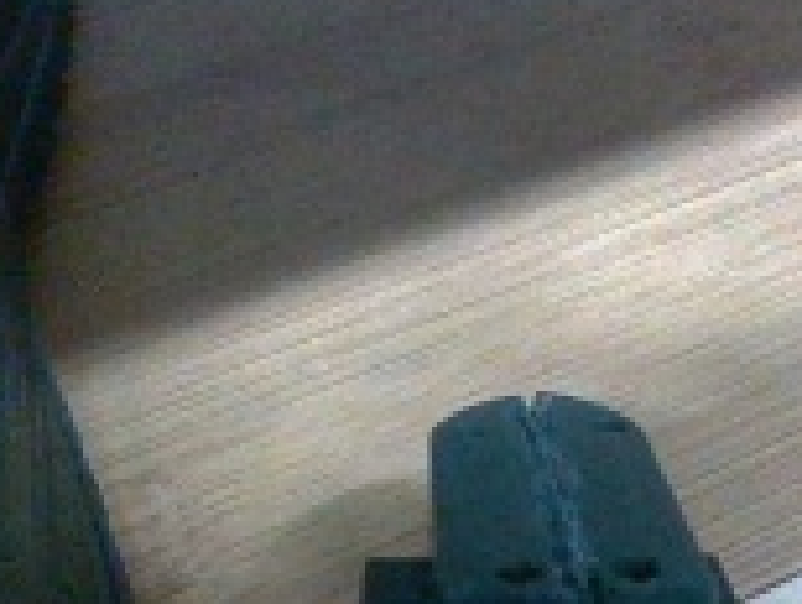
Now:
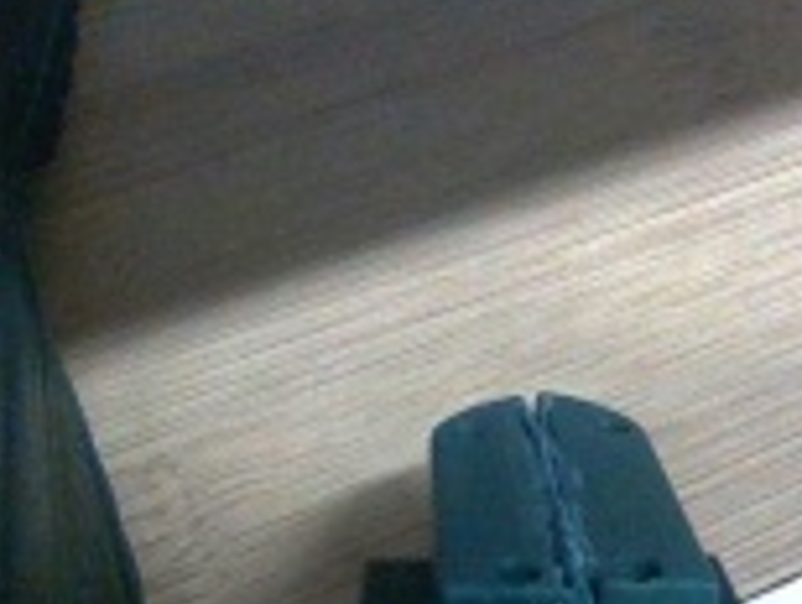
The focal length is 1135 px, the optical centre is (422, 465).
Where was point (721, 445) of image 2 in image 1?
[718, 444]
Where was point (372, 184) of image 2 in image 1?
[368, 189]
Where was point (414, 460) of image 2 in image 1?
[411, 465]
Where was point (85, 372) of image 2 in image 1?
[77, 386]
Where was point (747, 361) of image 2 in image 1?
[744, 360]
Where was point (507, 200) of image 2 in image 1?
[503, 202]
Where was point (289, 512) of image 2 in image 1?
[286, 520]
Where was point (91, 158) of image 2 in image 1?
[89, 170]
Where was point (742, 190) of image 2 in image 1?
[739, 186]
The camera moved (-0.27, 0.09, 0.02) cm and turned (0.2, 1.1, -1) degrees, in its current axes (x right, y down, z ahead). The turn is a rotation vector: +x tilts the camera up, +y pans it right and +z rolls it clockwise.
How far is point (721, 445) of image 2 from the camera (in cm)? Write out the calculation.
Match in image 1: (718, 444)
Lens distortion: small
With the camera's turn undone = (718, 444) rotated by (-0.2, -1.1, 1) degrees = (695, 453)
Shift in x = 695 - 721 = -26 px
Pixels from centre = 695 - 422 = 273 px
Depth = (focal length * move right - pixels from centre * move ahead) / shift = (1135 * (-0.27) - 273 * 0.02) / (-26) = (-306.45 - 5.46) / (-26) = -311.91 / (-26) = 12.0 cm
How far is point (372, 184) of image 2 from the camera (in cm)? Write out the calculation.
Match in image 1: (368, 189)
Lens distortion: small
With the camera's turn undone = (368, 189) rotated by (-0.2, -1.1, 1) degrees = (351, 192)
Shift in x = 351 - 372 = -21 px
Pixels from centre = 351 - 422 = -71 px
Depth = (focal length * move right - pixels from centre * move ahead) / shift = (1135 * (-0.27) - (-71) * 0.02) / (-21) = (-306.45 - (-1.42)) / (-21) = -305.03 / (-21) = 14.5 cm
